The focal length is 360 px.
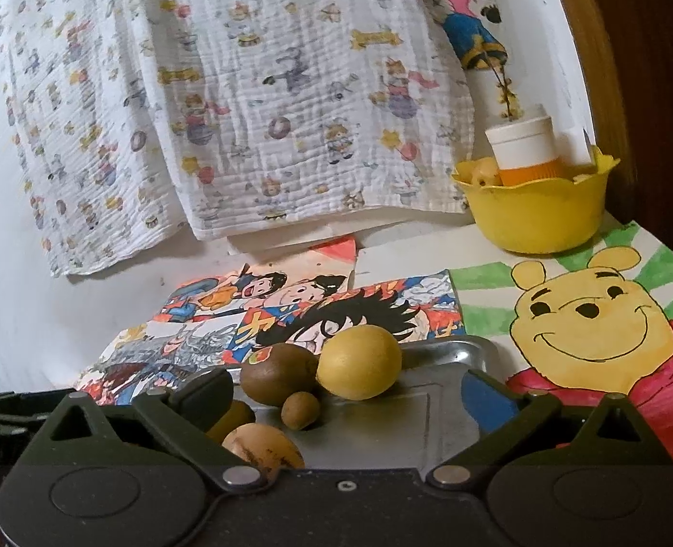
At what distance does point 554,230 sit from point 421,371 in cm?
21.5

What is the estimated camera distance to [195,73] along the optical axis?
0.469 meters

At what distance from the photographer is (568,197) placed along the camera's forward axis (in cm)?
29.9

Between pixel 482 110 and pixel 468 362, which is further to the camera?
pixel 482 110

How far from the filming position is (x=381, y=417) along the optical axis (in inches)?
9.24

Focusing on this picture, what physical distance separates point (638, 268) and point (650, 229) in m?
0.137

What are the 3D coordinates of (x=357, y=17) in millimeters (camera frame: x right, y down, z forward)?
(26, -354, 403)

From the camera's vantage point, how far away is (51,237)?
67.4 centimetres

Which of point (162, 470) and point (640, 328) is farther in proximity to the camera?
point (640, 328)

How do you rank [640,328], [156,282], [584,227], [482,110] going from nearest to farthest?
1. [640,328]
2. [584,227]
3. [482,110]
4. [156,282]

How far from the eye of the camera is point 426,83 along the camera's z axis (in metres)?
0.421

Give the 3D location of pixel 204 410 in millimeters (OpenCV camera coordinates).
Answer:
(-40, 41, 98)

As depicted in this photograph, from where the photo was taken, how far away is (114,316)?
75.6 cm

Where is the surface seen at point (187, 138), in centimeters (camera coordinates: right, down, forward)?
(-22.7, -20.7, 48.8)

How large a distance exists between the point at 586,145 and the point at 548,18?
0.229 metres

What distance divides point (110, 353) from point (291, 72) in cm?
49.7

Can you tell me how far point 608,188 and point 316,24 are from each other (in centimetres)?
46.1

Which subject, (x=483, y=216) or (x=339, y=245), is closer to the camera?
(x=483, y=216)

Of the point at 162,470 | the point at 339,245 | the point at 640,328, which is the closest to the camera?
the point at 162,470

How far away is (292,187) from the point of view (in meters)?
0.530

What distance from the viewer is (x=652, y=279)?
244mm

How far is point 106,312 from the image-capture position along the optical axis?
29.83 inches

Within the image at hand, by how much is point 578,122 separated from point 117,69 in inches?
30.33
